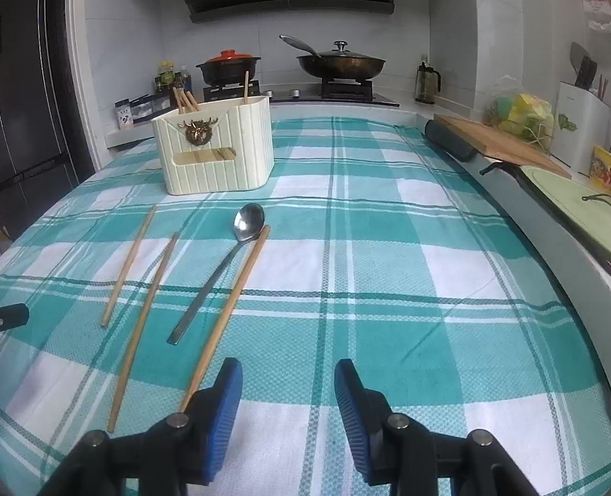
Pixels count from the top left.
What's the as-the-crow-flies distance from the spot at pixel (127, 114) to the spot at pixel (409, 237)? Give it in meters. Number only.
1.009
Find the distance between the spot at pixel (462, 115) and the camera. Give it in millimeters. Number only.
821
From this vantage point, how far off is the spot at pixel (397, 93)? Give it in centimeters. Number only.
117.9
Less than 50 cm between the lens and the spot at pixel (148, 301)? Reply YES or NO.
YES
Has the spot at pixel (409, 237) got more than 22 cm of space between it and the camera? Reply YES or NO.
YES
